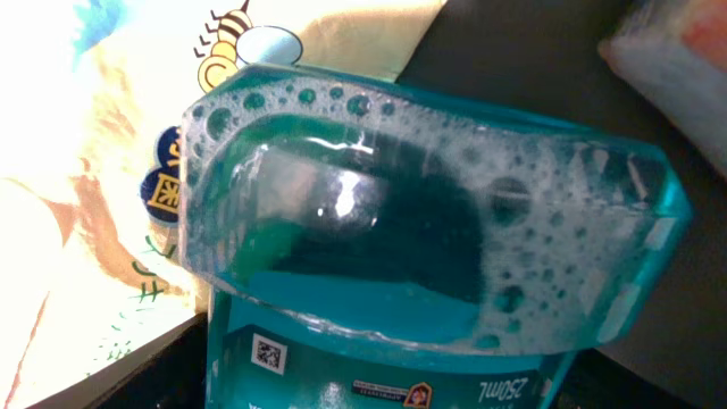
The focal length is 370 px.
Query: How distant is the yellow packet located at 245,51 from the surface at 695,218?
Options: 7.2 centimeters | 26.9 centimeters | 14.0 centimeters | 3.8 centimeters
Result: 14.0 centimeters
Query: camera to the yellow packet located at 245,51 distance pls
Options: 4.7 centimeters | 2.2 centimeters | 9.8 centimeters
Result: 9.8 centimeters
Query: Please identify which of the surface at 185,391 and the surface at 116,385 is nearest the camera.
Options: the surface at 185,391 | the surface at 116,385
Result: the surface at 116,385
